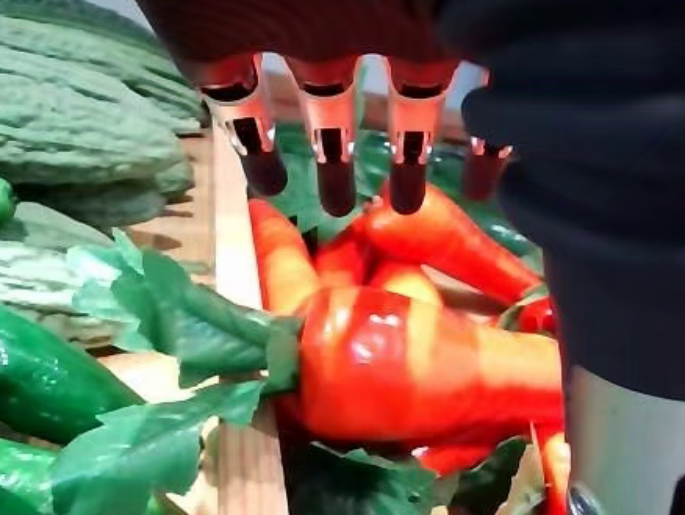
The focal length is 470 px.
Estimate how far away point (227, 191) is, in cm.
23.8
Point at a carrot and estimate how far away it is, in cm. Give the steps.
Location: (469, 259)
Opposite edges: (370, 206), (530, 270)
Size in pixels = sqrt((530 - 370)^2 + (270 - 206)^2) = 172 px
True size: about 9.0 cm
Depth = focal length * true size / size in pixels = 470 * 9.0 / 172 = 24.6 cm
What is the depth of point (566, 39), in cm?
4.7
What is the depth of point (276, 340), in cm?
11.6
